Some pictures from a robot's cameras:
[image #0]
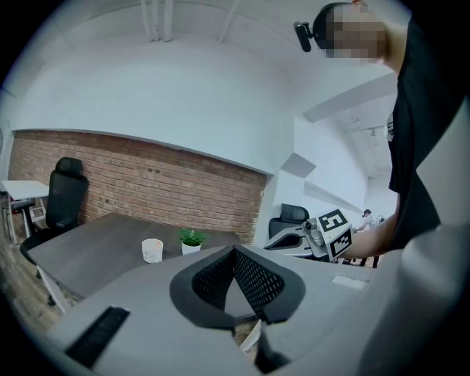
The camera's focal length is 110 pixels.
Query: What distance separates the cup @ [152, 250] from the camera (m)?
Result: 0.378 m
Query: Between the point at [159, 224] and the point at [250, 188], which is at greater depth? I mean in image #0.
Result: The point at [250, 188]
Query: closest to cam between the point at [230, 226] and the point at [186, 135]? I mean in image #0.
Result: The point at [186, 135]
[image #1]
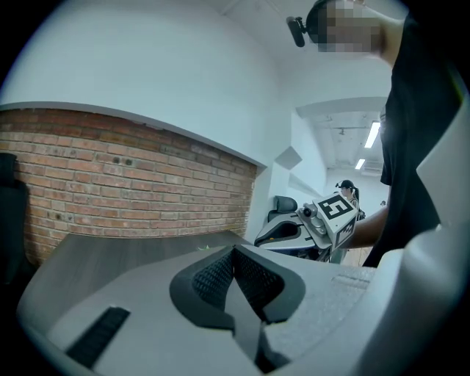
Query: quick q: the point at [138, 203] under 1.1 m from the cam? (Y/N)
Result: Y
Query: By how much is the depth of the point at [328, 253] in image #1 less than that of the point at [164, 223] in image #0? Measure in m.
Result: 0.695 m
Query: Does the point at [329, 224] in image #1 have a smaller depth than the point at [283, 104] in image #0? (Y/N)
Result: Y
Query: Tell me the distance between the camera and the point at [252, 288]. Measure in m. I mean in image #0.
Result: 0.070 m
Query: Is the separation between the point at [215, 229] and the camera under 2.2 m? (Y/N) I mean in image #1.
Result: Y
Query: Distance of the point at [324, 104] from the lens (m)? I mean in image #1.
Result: 0.769 m
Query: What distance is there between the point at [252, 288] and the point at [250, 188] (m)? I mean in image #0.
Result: 1.090 m
